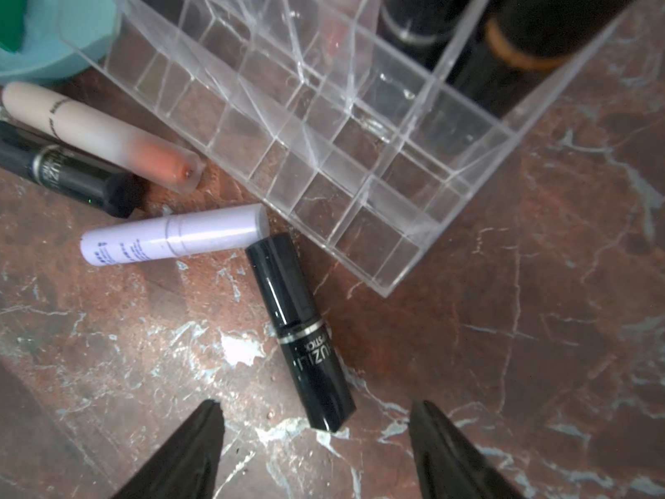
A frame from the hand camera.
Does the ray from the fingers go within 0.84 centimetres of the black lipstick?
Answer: no
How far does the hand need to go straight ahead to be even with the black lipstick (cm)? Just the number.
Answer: 2.4
